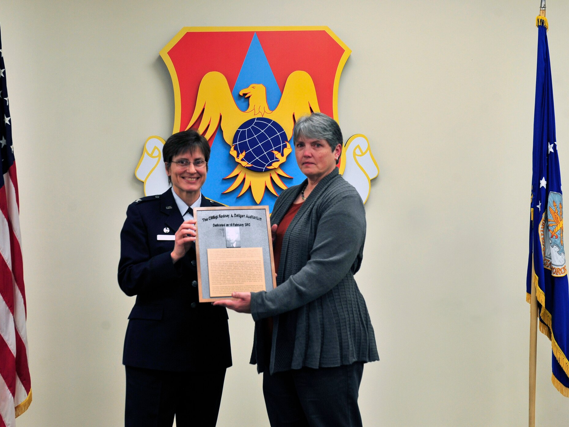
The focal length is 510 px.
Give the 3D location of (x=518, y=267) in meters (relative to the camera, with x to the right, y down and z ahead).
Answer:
(1.29, 0.30, 2.87)

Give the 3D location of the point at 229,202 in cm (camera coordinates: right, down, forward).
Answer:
(-29, -6, 272)

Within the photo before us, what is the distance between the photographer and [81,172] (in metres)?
2.70

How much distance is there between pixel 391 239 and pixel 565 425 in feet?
4.60

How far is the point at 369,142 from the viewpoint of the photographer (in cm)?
280

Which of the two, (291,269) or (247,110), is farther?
(247,110)

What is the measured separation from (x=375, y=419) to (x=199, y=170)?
1756 mm

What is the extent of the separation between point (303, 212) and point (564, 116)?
1.98m

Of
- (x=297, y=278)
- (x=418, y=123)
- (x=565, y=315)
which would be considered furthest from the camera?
(x=418, y=123)

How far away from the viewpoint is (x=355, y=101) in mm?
2813

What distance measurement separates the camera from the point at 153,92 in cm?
273

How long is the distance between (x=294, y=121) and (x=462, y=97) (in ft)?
3.12

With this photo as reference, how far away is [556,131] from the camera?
2.93 meters

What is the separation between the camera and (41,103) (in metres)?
2.69

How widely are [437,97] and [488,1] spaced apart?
0.62 meters

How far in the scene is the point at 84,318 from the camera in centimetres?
268

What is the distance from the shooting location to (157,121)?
2.73 m

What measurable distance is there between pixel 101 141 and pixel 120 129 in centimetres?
12

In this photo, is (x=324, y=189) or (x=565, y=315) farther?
(x=565, y=315)

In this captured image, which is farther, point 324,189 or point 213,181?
point 213,181

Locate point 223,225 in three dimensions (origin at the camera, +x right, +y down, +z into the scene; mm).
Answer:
(-210, 40, 1776)

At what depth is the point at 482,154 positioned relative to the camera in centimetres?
286

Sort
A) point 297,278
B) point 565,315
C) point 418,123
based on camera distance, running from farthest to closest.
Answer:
point 418,123 → point 565,315 → point 297,278
